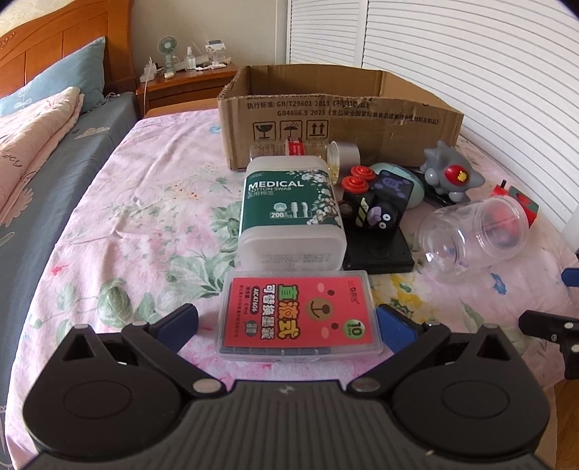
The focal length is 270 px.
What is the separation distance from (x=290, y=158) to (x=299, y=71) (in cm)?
30.1

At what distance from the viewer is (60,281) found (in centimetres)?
16.2

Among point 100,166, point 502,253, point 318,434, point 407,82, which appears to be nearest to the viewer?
point 318,434

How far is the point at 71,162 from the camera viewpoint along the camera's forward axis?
1.615ft

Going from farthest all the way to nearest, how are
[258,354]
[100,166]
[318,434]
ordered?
[100,166] > [258,354] > [318,434]

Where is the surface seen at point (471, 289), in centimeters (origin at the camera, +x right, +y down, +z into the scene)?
(13.6, 3.4, 16.2)

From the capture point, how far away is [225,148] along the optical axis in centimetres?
24.2

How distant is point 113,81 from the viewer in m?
0.904

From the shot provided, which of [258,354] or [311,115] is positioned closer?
[258,354]

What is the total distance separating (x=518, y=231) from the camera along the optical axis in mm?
150

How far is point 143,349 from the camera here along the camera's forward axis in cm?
7.3

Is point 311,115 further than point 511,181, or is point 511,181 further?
point 511,181

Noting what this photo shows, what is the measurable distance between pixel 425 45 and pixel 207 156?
1.982 feet

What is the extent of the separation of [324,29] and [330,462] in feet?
4.140

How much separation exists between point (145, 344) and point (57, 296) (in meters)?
0.155

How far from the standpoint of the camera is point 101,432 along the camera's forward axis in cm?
3.5

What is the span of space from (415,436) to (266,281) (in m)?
0.126

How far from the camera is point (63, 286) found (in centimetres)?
16.0

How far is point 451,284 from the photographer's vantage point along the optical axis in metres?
0.166

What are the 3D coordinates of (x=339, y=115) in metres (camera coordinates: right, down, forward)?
(0.049, -0.116, 0.222)

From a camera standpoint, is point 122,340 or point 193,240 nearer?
point 122,340

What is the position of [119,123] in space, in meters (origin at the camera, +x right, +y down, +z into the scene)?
(-0.567, -0.408, 0.728)

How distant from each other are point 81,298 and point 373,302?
20.6 cm
